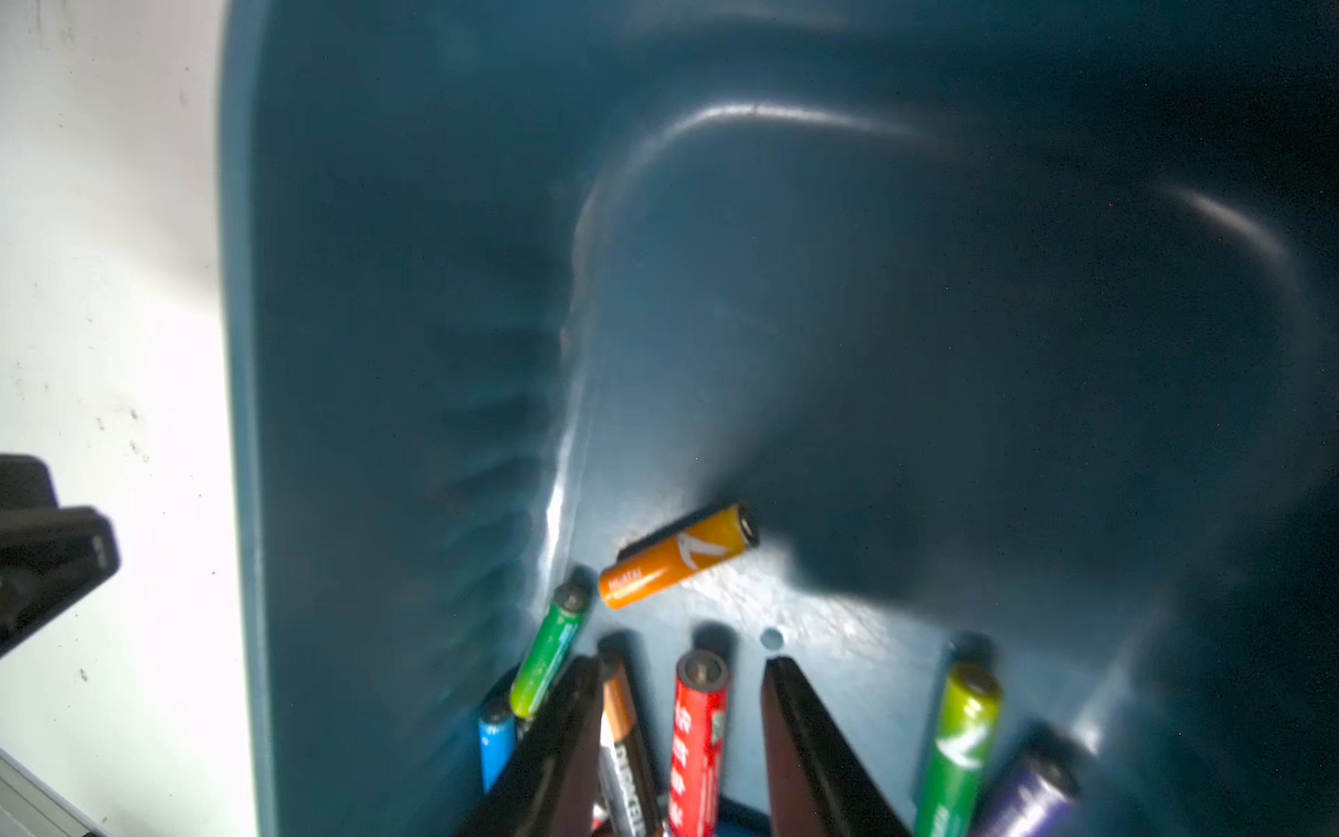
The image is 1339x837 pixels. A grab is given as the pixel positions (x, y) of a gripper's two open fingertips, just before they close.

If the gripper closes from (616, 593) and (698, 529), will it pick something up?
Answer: No

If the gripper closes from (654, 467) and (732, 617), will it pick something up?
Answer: Yes

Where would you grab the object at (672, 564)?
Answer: [[642, 494], [695, 614]]

